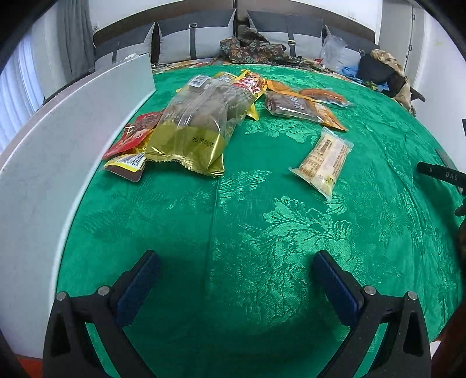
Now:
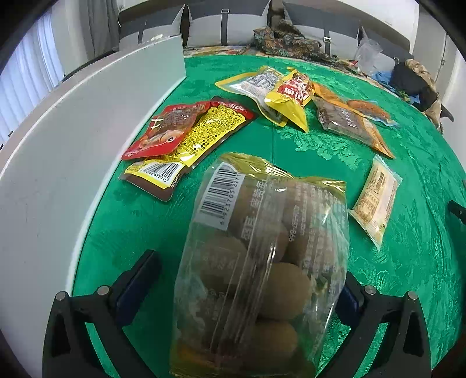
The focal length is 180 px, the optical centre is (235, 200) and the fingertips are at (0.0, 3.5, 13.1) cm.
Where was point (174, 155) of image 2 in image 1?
[142, 148]
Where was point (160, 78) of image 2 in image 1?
[131, 92]
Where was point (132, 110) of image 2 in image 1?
[108, 120]
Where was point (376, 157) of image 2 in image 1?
[324, 129]
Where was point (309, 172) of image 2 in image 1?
[255, 148]
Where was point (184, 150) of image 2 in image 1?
[149, 143]
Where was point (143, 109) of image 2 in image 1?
[118, 119]
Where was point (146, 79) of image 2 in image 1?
[119, 94]
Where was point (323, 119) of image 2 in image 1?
[271, 106]
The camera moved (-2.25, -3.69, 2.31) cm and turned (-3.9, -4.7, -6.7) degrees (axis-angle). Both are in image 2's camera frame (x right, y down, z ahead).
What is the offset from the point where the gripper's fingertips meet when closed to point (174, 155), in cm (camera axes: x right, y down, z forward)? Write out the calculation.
Same point in image 1: (142, 148)
Lens distortion: too large to triangulate
Depth ≈ 14.2 cm
Right of the camera ≈ -5.1 cm
Down from the camera ≈ -3.7 cm
From the fingertips = (right, down, depth) − fingertips = (-5.1, -3.7, 14.2) − (0.0, 3.5, 13.1) = (-5.1, -7.2, 1.1) cm
Between the fingers? no
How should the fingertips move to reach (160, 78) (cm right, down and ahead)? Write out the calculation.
Same point in image 1: (131, 92)
Lens distortion: too large to triangulate
Depth ≈ 20.2 cm
Right of the camera ≈ -10.9 cm
Down from the camera ≈ -17.9 cm
From the fingertips = (right, down, depth) − fingertips = (-10.9, -17.9, 20.2) − (0.0, 3.5, 13.1) = (-10.9, -21.4, 7.1) cm
Between the fingers? no
